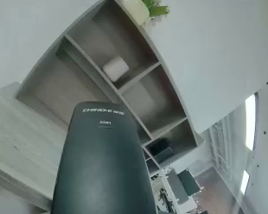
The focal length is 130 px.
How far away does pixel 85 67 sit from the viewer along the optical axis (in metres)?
0.59

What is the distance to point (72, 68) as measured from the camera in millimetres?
589

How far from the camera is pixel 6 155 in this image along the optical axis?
23.9cm

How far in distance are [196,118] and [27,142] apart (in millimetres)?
984

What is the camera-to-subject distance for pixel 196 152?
4.27m

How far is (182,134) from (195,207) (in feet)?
7.38

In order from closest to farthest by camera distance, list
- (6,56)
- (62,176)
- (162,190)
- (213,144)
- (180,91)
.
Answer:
(62,176) < (6,56) < (180,91) < (162,190) < (213,144)

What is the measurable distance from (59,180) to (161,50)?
74.7cm

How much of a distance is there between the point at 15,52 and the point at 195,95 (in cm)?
103.3

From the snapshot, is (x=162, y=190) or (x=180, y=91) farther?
(x=162, y=190)

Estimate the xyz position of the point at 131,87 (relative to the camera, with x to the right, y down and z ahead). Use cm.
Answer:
(-1.0, -10.1, 70.3)

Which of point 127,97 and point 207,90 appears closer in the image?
point 127,97

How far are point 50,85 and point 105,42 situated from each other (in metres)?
0.33

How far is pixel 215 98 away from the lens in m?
0.90

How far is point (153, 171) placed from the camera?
2.635 feet

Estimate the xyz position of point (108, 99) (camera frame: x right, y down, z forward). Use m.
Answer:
(-0.131, -0.041, 0.691)

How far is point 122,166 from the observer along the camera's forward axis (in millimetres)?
84

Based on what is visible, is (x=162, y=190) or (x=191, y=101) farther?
(x=162, y=190)

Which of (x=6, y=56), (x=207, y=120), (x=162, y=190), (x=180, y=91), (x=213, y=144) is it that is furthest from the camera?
(x=213, y=144)

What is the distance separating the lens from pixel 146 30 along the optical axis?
65.3 centimetres

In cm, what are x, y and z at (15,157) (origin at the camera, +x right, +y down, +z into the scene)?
(-34.6, 13.0, 26.4)

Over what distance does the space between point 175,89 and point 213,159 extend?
539.8 centimetres

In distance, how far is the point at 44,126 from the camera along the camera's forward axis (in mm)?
487
